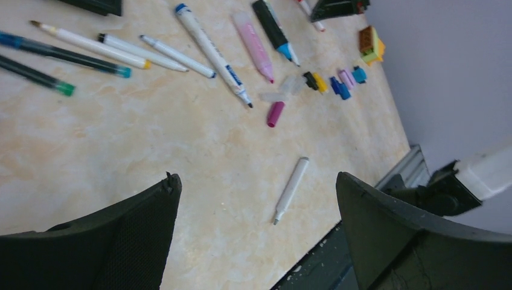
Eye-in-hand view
> Left of the end effector or right of it, where's the white pen at pixel (x=63, y=34)?
left
> Identify the one nearer the gripper fingertips: the pink highlighter at pixel (x=244, y=26) or the red cap.
red cap
> How far should the end effector advance along its axis to be level with the white pen at pixel (x=63, y=34) (millimeters)?
119
